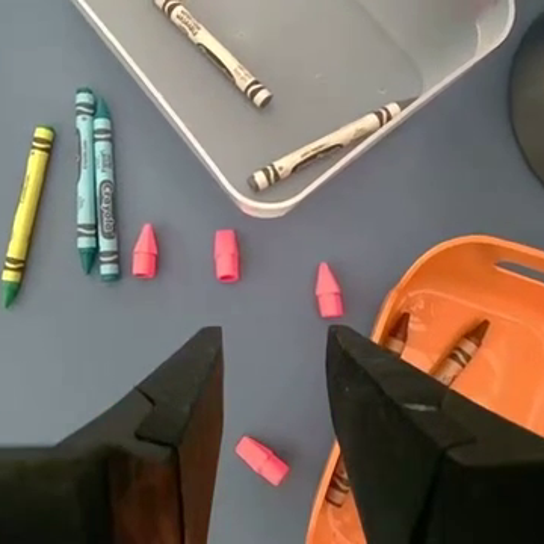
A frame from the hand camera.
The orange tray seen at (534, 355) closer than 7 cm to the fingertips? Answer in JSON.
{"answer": false}
